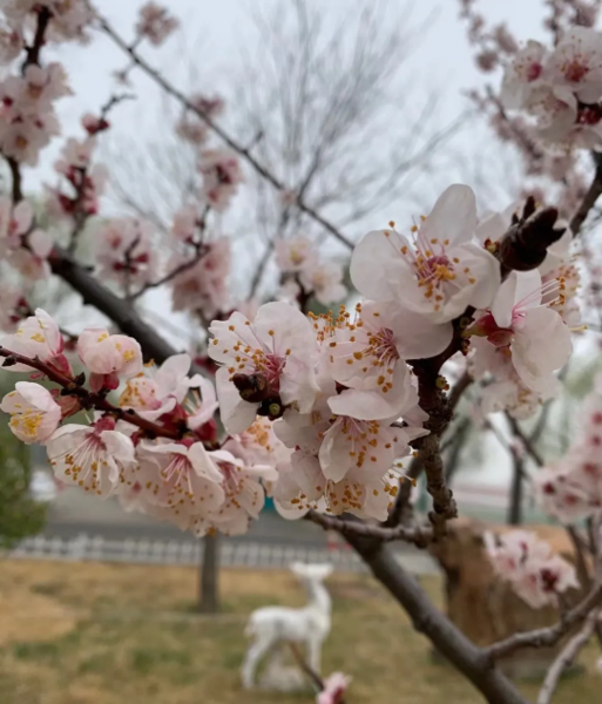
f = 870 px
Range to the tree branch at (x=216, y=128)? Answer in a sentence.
The camera is 46.5 cm from the tree branch at (x=216, y=128).

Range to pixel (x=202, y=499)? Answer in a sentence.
The camera is 24.6 cm from pixel (x=202, y=499).

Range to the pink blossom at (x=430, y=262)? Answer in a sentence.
The camera is 19.4 cm from the pink blossom at (x=430, y=262).

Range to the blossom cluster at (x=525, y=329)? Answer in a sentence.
The camera is 19.5 cm from the blossom cluster at (x=525, y=329).

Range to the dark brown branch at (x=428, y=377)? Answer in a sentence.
The camera is 19.5 cm from the dark brown branch at (x=428, y=377).

